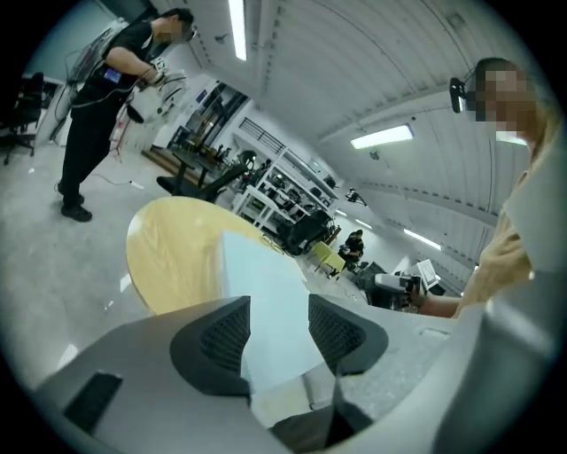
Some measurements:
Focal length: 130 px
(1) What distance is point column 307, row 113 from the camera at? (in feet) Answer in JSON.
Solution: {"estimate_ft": 8.2}
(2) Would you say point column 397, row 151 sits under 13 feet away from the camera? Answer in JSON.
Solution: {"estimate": true}
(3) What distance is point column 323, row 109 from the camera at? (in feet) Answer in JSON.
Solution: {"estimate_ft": 6.8}
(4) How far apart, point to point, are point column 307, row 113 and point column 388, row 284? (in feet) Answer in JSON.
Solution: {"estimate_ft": 11.7}
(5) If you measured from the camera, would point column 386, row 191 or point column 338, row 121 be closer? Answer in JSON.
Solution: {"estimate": "point column 338, row 121"}
